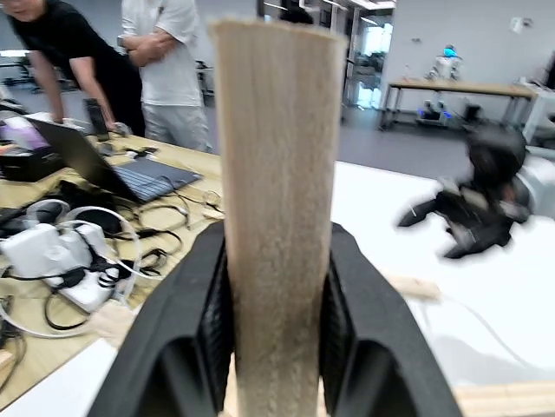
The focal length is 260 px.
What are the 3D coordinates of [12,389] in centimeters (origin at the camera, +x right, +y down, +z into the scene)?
(-35.7, 23.6, 34.5)

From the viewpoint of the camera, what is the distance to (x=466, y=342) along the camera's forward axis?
0.411 metres

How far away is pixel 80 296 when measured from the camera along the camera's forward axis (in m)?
0.446

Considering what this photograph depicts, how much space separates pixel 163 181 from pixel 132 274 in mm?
501

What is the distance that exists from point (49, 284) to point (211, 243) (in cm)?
54.4

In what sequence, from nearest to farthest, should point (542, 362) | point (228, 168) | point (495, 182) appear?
point (228, 168) < point (495, 182) < point (542, 362)

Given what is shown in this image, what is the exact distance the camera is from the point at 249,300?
0.063 metres

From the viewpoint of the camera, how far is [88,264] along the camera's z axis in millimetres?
485

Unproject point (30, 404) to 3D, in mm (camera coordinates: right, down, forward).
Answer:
(-314, 242, 328)

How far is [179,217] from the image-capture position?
0.701 meters

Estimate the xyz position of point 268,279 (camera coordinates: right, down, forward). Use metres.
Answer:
(-0.002, 0.015, 0.062)

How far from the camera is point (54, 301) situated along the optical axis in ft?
1.521

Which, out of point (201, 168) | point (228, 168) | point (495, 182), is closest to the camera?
point (228, 168)

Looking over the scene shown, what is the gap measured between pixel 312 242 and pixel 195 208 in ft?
2.414

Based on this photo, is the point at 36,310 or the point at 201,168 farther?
the point at 201,168

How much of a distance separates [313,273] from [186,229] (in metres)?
0.637

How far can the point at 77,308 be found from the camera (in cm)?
45.1

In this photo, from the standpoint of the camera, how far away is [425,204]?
345 mm

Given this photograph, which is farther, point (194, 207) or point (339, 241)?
point (194, 207)

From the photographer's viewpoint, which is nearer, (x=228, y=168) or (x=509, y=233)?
(x=228, y=168)

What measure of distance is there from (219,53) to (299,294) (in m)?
0.055

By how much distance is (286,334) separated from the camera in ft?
0.219

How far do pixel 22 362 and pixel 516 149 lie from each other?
68.3 cm
